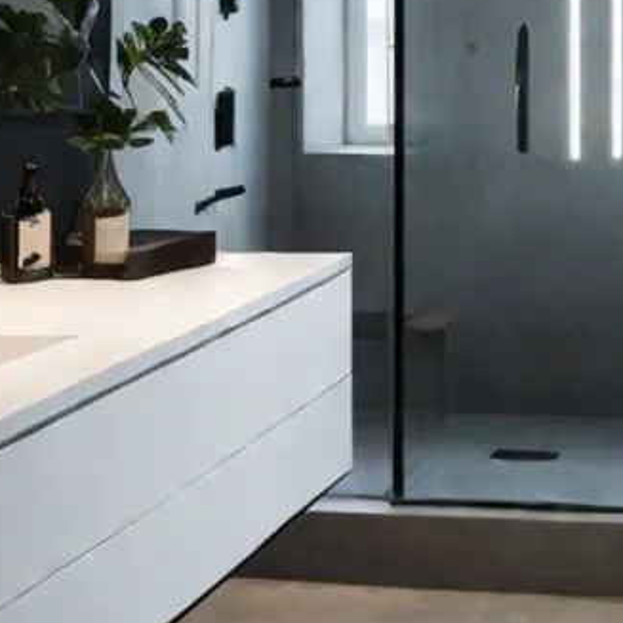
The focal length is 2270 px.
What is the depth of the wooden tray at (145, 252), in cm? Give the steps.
Opposite edges: (57, 254), (215, 254)
Real span ≈ 27.2 cm
Span in pixels = 215 − 57 = 158 px
Depth = focal length × real span / span in pixels = 2270 × 27.2 / 158 = 390.8 cm
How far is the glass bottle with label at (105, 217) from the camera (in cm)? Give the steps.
Opposite edges: (105, 151), (105, 269)
Real span ≈ 19.7 cm
Span in pixels = 269 − 151 = 118 px
Depth = focal length × real span / span in pixels = 2270 × 19.7 / 118 = 379.0 cm
